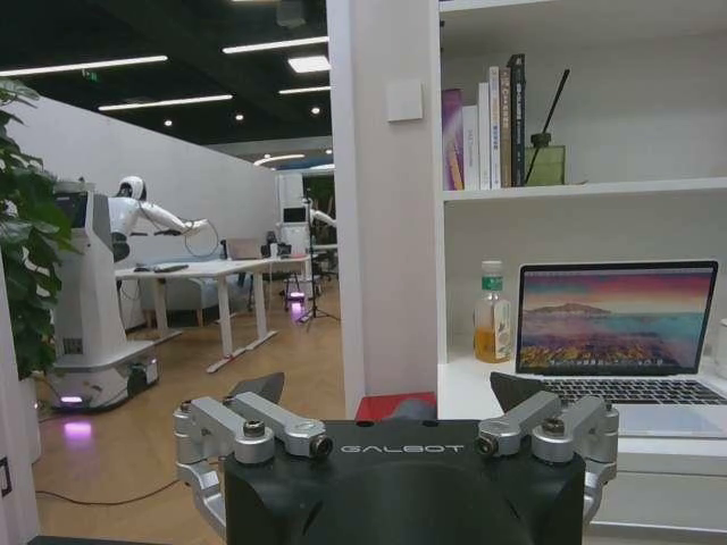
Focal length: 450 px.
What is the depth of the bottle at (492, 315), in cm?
89.6
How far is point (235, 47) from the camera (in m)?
6.00
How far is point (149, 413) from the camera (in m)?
2.54
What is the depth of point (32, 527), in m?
1.52
